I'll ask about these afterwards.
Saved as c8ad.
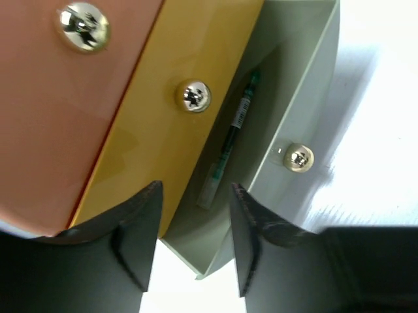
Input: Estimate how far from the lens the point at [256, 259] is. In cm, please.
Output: roughly 7.1cm
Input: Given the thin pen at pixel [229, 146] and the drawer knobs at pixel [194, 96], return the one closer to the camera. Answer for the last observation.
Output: the drawer knobs
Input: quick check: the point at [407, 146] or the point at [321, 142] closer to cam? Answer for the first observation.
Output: the point at [407, 146]
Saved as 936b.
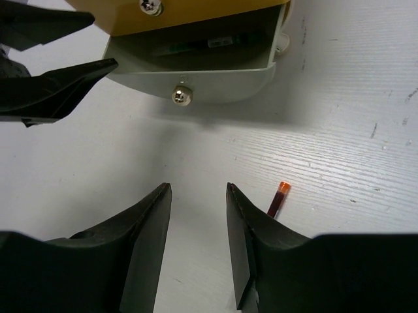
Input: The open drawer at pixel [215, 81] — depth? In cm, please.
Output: roughly 23.9cm
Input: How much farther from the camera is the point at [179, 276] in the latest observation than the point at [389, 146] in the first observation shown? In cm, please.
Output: 8.7cm
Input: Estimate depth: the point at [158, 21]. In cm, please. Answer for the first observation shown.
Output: roughly 13.9cm
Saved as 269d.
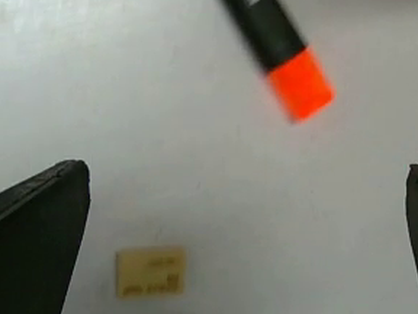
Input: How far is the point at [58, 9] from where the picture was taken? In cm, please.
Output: roughly 27.4cm
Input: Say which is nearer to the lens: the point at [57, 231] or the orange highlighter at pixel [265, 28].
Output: the point at [57, 231]
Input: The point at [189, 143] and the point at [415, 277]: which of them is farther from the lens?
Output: the point at [415, 277]
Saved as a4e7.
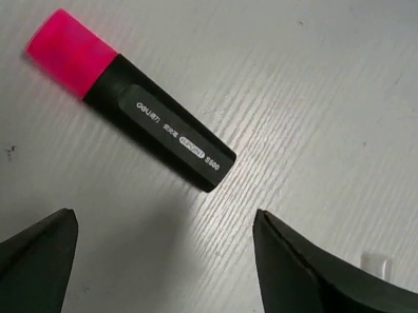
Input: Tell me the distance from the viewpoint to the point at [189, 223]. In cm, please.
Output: roughly 20.1cm
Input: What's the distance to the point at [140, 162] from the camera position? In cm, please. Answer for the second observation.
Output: roughly 37.2cm
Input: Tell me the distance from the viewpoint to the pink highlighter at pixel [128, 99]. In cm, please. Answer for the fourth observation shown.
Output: roughly 17.9cm
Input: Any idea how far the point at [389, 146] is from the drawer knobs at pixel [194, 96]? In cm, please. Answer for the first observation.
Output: roughly 17.2cm
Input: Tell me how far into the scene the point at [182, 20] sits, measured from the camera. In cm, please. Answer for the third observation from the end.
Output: roughly 24.2cm
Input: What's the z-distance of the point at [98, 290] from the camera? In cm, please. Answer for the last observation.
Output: roughly 19.0cm
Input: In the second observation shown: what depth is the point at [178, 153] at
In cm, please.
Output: roughly 34.1cm
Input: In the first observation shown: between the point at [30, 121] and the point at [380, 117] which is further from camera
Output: the point at [380, 117]
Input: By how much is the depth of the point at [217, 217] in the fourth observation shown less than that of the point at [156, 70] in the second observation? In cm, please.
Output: 12.8cm
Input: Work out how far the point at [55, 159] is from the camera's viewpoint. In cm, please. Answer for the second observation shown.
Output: roughly 48.2cm
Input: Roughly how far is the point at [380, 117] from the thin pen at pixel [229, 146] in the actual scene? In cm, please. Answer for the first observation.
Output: roughly 13.4cm
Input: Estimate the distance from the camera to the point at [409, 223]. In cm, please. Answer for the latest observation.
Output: roughly 23.1cm
